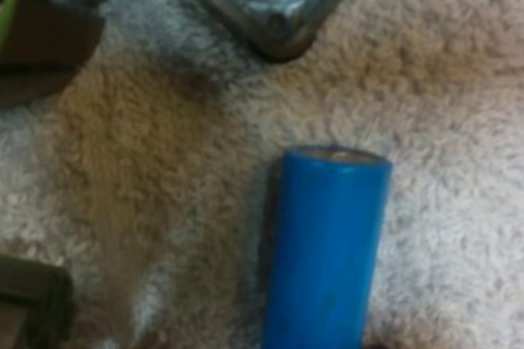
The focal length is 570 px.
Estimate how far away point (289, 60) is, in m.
0.096
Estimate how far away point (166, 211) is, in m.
0.103
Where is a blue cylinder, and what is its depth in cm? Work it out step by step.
Pixel: (334, 187)
Endpoints: (270, 287), (367, 298)
Size in pixels = √((367 − 270)² + (298 − 287)²) = 98 px
Physical size ≈ 1.6 cm
Distance from the camera = focal length × physical size / size in pixels = 570 × 1.6 / 98 = 9.3 cm
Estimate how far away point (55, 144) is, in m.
0.100
